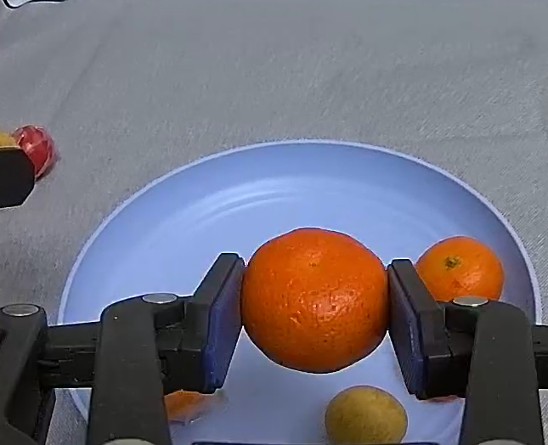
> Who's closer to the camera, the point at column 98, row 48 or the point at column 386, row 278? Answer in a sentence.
It's the point at column 386, row 278.
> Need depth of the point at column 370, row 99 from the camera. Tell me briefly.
39.8 centimetres.
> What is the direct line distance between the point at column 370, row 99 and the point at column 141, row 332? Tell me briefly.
Around 33.0 centimetres.
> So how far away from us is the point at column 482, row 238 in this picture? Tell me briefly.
Estimated at 28.2 centimetres.
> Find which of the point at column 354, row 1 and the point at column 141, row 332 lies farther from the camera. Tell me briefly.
the point at column 354, row 1
